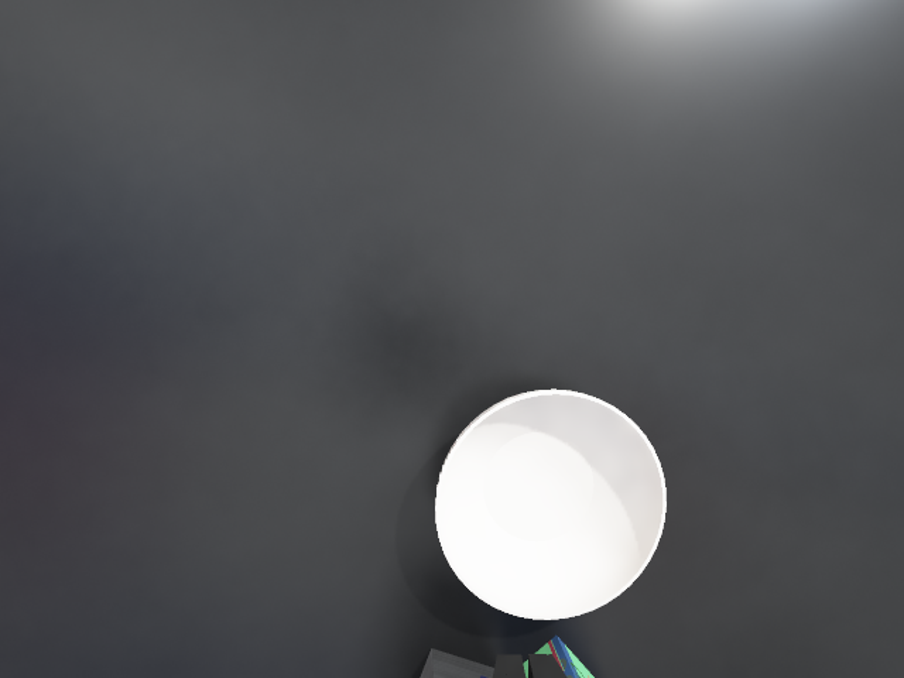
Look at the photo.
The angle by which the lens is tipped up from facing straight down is 6°.
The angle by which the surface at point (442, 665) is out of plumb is 0°.
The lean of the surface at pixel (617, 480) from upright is 57°.
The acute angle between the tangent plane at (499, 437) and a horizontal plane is 27°.
